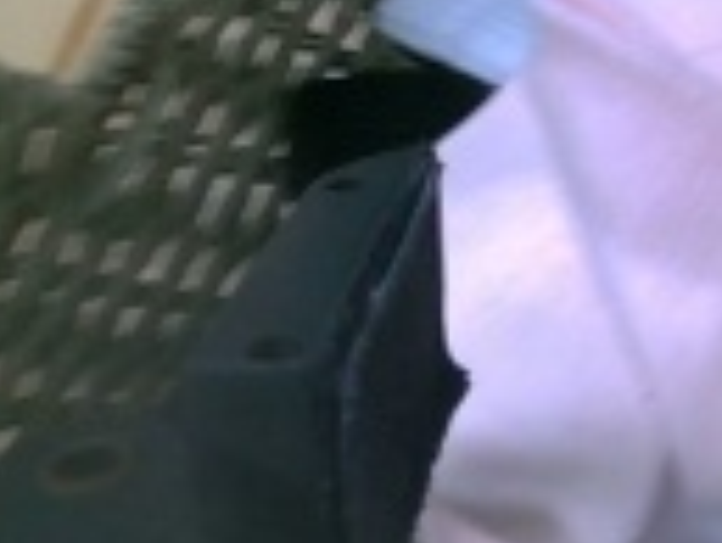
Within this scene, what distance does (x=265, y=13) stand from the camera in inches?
8.58

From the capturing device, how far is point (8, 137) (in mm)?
193

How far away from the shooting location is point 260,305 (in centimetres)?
8.1

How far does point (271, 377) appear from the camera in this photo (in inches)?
2.85

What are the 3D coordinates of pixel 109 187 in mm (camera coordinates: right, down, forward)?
(-39, -14, 211)

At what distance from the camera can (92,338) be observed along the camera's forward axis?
22.3 cm

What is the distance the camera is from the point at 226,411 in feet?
0.241

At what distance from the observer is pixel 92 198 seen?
20.9 cm

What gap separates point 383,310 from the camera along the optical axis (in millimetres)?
82

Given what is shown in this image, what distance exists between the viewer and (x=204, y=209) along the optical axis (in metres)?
0.229

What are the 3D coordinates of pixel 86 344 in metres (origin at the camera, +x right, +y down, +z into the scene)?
(-0.044, 0.012, 0.222)
